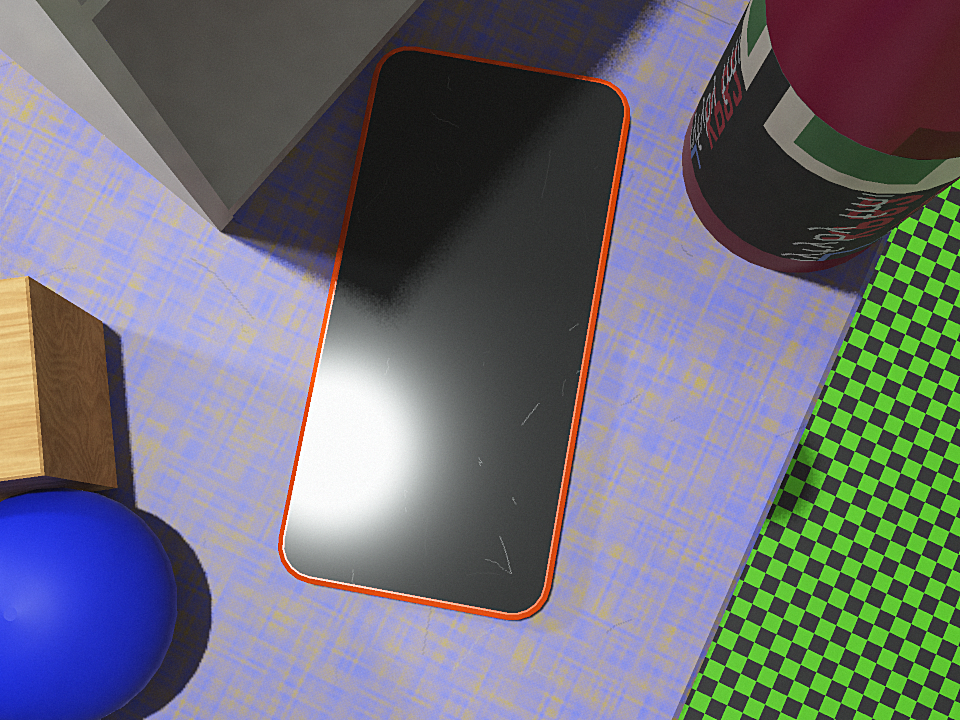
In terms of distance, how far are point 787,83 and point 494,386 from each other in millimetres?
125

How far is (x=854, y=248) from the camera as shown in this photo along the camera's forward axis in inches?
13.19

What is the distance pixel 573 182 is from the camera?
35.5 cm

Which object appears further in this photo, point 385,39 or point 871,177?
point 385,39

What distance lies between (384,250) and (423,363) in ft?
0.11

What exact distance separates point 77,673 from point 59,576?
0.92 inches

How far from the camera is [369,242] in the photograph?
0.35m

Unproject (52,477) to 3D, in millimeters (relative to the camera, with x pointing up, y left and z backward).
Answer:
(-28, 103, -296)

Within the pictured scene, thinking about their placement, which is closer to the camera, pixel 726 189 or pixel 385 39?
pixel 726 189

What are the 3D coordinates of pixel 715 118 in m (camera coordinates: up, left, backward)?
(0.062, -0.060, -0.314)

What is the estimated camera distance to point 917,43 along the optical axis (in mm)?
226

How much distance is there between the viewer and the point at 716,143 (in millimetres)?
318

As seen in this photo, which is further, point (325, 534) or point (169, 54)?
point (169, 54)

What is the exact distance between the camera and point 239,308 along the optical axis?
357 millimetres

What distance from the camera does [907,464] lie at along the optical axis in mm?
1140

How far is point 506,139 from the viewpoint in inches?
14.03

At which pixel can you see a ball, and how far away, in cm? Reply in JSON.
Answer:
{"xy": [79, 605], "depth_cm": 28.7}

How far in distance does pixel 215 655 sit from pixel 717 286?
17.7cm
